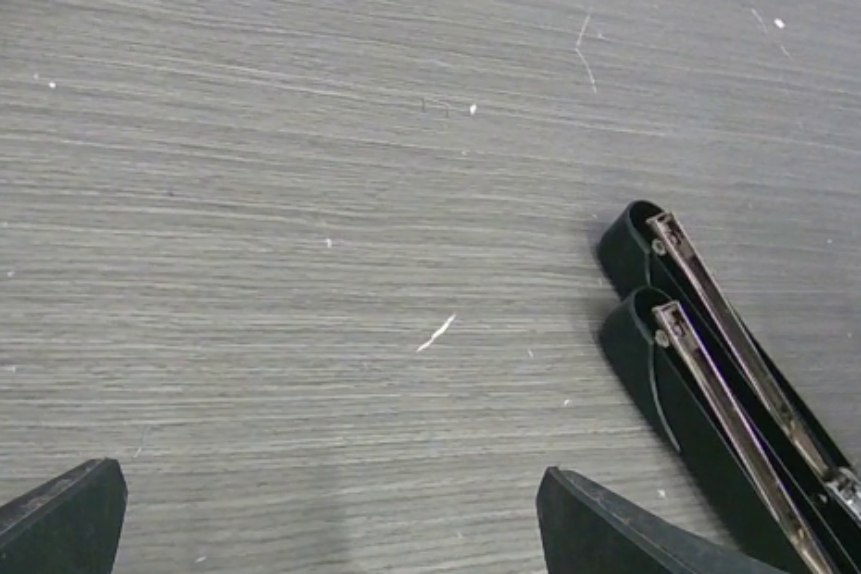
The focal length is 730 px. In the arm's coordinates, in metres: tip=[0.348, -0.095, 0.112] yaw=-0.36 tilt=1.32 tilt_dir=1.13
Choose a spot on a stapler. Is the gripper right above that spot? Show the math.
Stapler: at (747, 411)
Spot straight below the gripper: (241, 566)
Gap right in the picture ≈ 0.206 m
Gap up in the picture ≈ 0.073 m
Picture right, in the arm's axes = (cos(yaw), sin(yaw)) = (cos(-0.36), sin(-0.36)) = (0.936, -0.352)
Picture up, in the arm's axes = (-sin(yaw), cos(yaw)) = (0.352, 0.936)
Move = gap right × picture right + gap up × picture up = 0.206 × (0.936, -0.352) + 0.073 × (0.352, 0.936) = (0.219, -0.004) m
Target = tip + move = (0.348, -0.095) + (0.219, -0.004) = (0.567, -0.099) m
Distance to move = √(0.219² + (-0.004)²) = 0.219 m
Lined up (within 0.02 m)? 0.219 ≥ 0.02, so no
